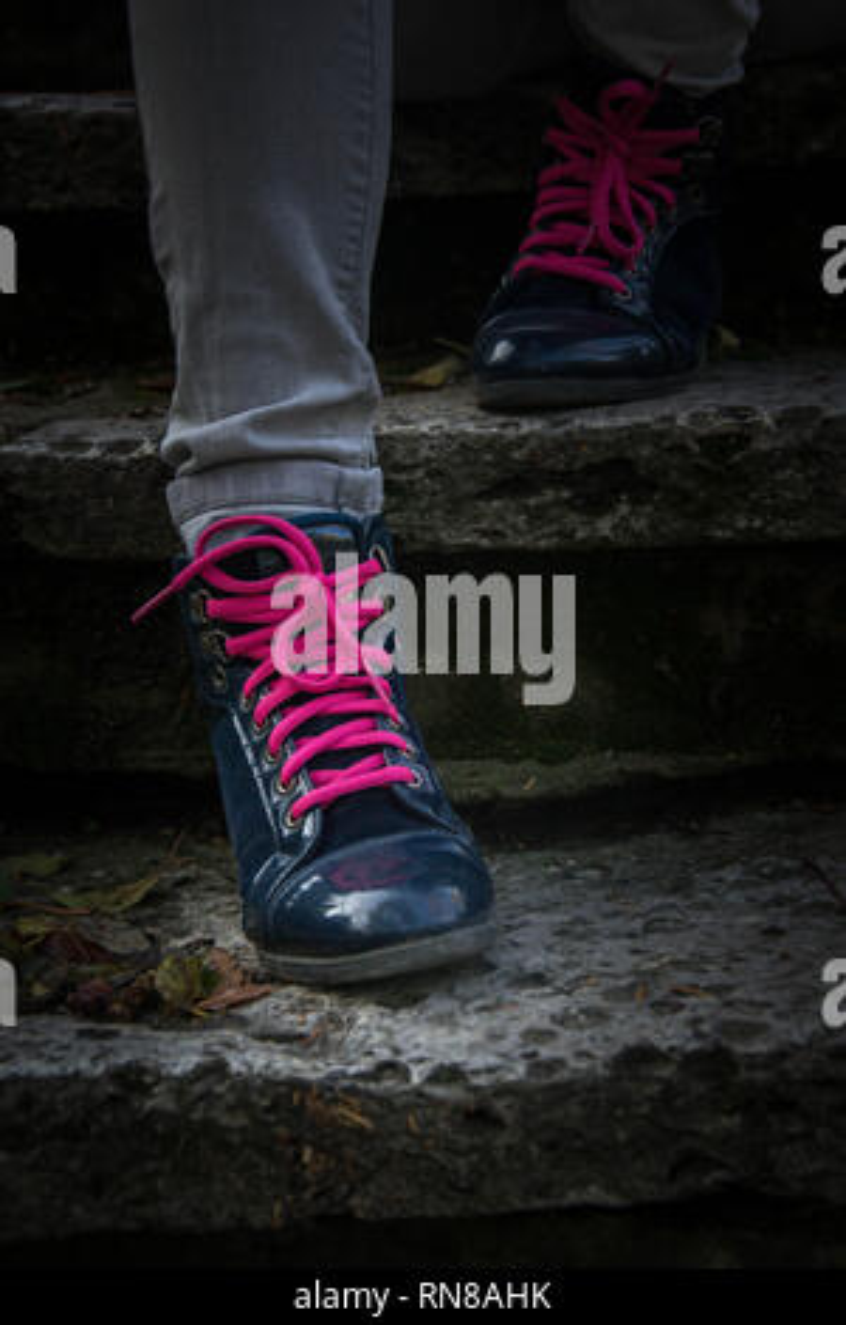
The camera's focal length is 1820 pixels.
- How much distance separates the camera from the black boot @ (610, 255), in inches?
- The camera is 36.1 in from the black boot @ (610, 255).
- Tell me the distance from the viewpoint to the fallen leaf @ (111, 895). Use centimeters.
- Estimated at 83.5 cm.
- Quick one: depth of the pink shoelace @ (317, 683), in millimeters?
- The camera is 776 mm from the pink shoelace @ (317, 683).
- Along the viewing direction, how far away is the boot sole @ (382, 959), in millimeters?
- Roughly 731 mm from the viewpoint.
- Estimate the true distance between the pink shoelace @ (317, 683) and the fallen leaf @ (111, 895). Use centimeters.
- Straight line: 15.1 cm.
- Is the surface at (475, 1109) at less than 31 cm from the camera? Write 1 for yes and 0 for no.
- 0
